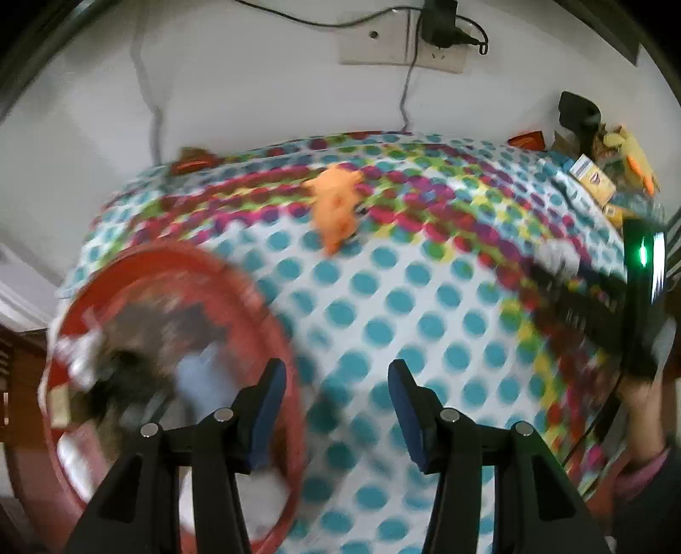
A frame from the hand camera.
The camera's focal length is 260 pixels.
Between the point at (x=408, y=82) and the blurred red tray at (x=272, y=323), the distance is 34.8cm.
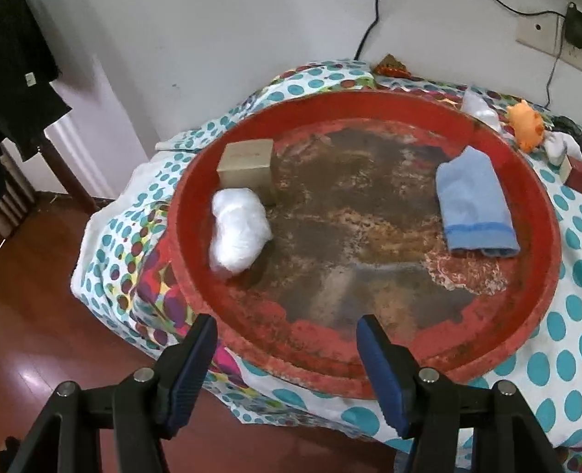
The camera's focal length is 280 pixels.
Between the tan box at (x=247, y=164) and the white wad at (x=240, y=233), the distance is 6.6cm.
